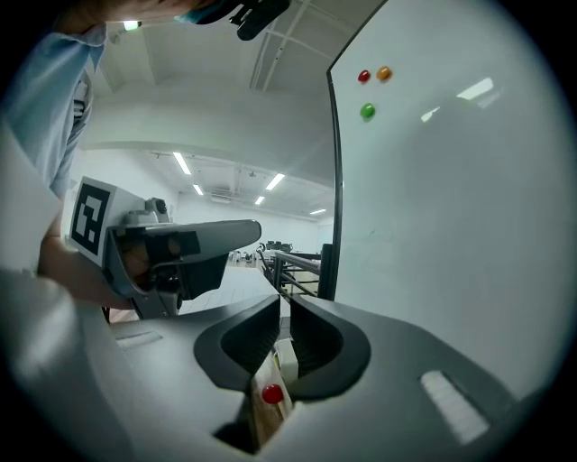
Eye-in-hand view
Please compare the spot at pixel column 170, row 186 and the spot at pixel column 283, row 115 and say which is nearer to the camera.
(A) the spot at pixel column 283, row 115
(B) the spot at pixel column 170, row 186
A
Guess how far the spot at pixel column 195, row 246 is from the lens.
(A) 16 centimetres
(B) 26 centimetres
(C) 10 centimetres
C
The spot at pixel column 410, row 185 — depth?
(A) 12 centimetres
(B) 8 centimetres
A
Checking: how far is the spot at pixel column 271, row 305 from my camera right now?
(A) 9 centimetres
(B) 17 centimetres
A
